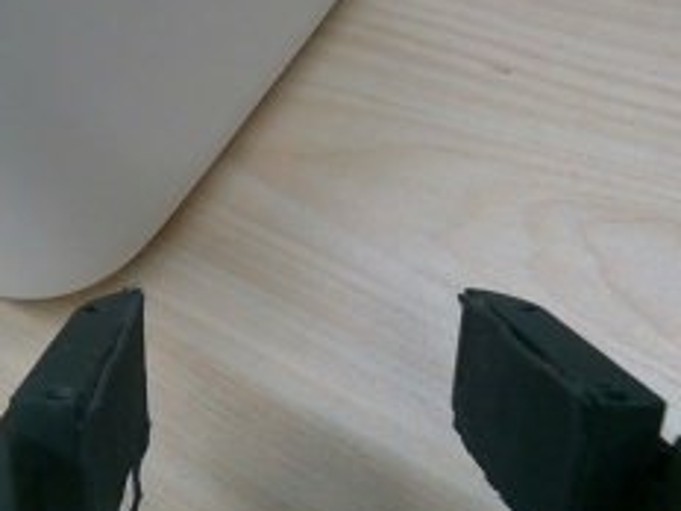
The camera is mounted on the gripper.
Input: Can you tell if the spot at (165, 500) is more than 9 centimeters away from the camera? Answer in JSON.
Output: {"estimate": true}
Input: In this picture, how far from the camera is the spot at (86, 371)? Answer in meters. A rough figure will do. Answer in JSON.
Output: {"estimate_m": 0.06}
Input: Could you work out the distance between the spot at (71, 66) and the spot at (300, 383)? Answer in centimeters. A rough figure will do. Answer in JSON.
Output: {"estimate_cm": 8}
